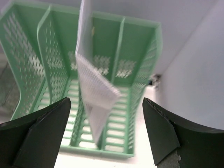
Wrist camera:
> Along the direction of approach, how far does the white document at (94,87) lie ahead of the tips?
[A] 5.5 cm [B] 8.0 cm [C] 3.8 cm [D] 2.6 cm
[D] 2.6 cm
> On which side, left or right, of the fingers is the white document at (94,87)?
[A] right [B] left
[B] left
